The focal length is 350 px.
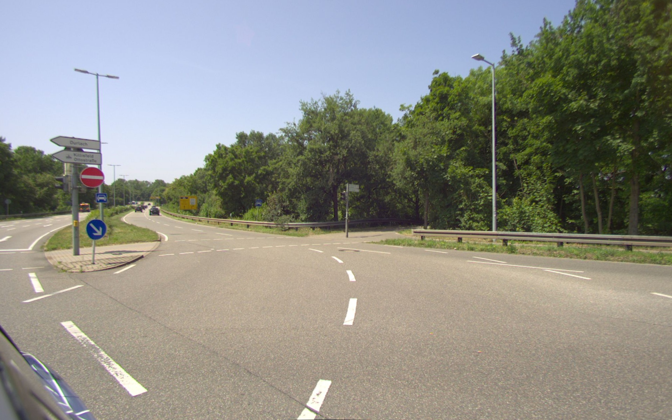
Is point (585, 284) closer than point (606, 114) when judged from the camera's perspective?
Yes

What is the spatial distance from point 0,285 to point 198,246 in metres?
8.51

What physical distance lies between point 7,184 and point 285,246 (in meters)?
72.8

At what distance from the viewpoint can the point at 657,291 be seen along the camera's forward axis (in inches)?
254

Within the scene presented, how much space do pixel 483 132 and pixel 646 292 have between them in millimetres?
23508

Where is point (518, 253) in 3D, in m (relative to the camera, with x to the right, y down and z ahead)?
(7.09, 1.66, 13.19)

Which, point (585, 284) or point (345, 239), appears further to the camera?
point (345, 239)

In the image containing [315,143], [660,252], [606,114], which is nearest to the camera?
[660,252]

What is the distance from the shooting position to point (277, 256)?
12.4 meters

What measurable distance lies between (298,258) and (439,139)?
14.1 meters

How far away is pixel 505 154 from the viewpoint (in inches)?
1005

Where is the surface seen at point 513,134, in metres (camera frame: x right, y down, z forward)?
(13.10, -5.19, 25.05)

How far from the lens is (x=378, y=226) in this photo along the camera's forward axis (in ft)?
104

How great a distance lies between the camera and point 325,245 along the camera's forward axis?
57.7 ft

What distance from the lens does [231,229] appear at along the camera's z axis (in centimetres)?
3360

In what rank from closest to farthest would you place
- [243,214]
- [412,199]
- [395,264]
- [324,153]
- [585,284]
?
[585,284] < [395,264] < [324,153] < [412,199] < [243,214]

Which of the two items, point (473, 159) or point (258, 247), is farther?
point (473, 159)

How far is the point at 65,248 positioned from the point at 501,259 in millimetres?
17467

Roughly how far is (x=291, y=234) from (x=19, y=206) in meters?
74.2

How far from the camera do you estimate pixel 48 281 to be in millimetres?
8070

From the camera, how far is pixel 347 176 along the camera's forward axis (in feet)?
91.6

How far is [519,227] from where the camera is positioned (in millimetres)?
17643

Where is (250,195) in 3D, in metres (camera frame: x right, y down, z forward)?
(-9.10, -1.46, 39.71)
